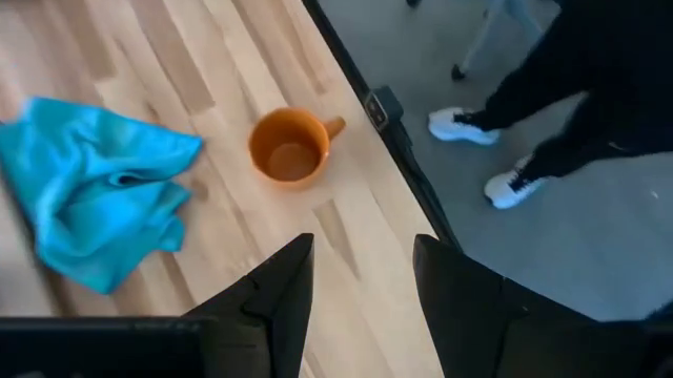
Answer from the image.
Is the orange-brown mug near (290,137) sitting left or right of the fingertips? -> Left.
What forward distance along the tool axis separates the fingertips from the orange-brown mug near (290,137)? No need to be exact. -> Approx. 14 inches.
